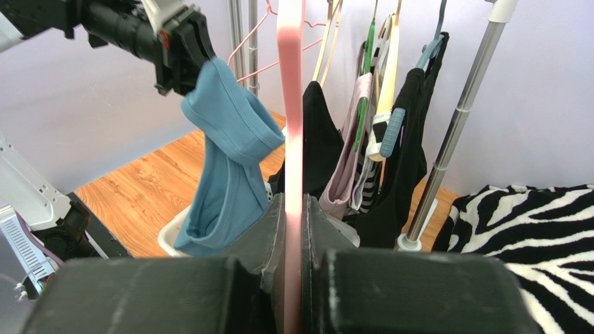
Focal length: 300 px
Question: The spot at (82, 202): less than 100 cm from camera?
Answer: Yes.

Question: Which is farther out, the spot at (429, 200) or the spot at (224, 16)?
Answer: The spot at (224, 16) is the more distant one.

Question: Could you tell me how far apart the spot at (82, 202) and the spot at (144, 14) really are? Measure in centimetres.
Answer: 65.5 cm or so.

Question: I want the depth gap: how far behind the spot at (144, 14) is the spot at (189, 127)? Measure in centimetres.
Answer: 73.6 cm farther.

